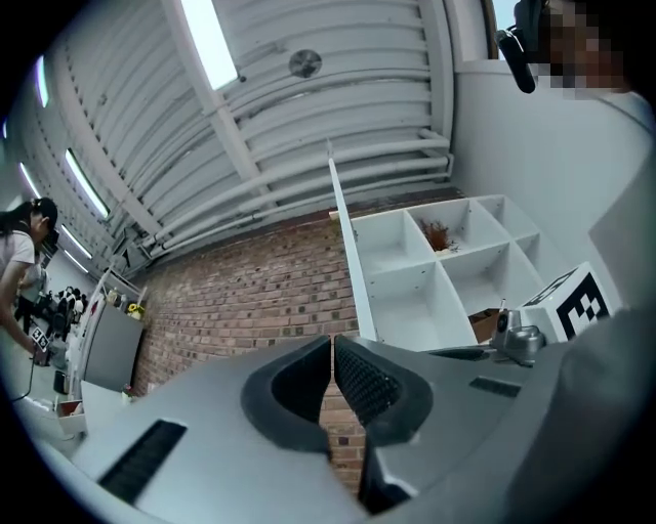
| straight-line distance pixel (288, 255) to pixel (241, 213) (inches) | 28 |
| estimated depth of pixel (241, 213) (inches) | 52 |
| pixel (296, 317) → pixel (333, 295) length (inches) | 9 |
